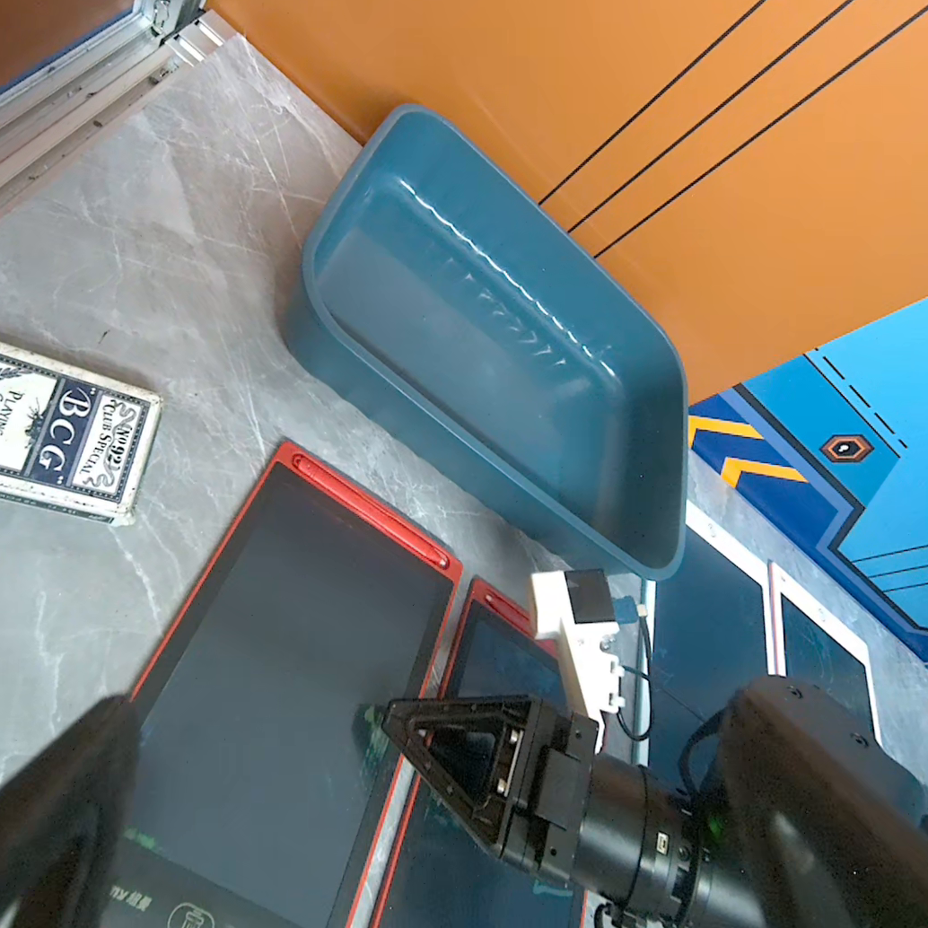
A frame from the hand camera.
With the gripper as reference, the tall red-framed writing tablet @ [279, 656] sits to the left.
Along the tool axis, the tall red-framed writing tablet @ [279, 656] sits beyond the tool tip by 166 mm.
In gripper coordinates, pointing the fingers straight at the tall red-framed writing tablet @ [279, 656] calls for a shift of 83 mm to the left and 182 mm down.
